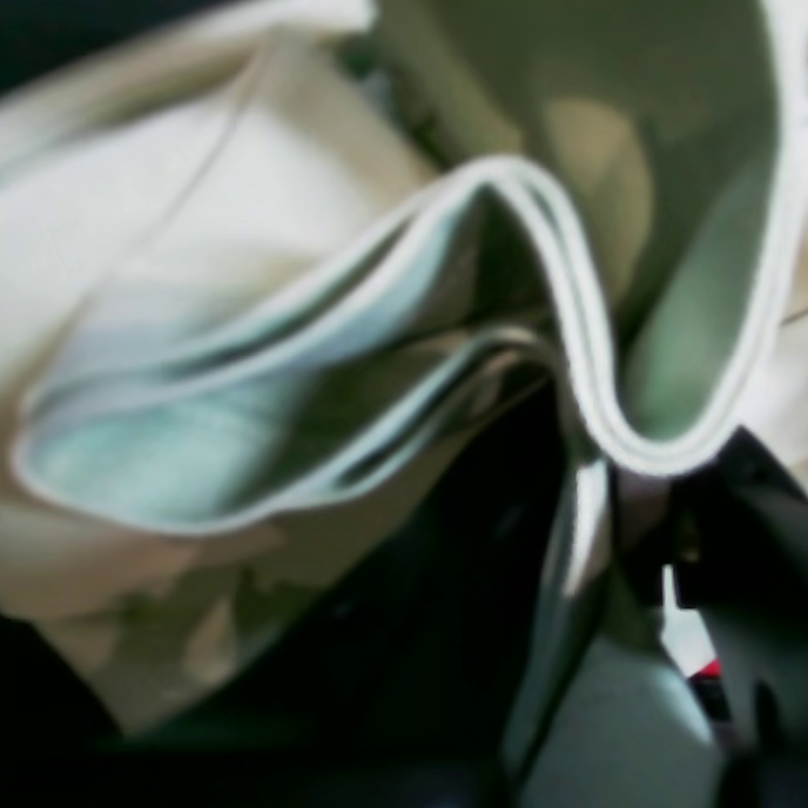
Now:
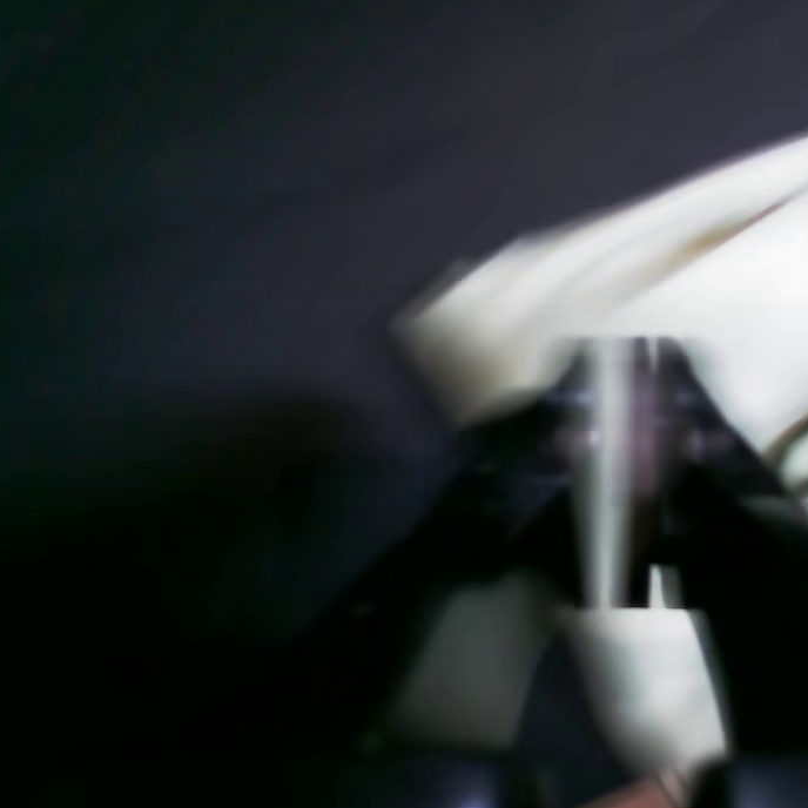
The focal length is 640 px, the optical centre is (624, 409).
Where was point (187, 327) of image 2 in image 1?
out of view
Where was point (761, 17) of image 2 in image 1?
out of view
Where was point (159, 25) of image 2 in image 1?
out of view
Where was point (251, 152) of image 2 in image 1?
out of view
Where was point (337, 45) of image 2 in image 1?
out of view
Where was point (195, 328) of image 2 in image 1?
out of view
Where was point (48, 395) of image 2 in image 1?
out of view
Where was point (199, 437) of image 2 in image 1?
out of view
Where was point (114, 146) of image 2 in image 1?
out of view
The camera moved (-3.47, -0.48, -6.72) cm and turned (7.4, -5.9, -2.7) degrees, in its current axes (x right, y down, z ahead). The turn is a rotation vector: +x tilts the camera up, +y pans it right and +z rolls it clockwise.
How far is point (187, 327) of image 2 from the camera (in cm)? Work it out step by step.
Match in image 1: out of view, so can't triangulate
Estimated depth ≈ 17.9 cm
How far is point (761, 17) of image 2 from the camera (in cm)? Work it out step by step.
Match in image 1: out of view, so can't triangulate
Estimated depth ≈ 19.0 cm
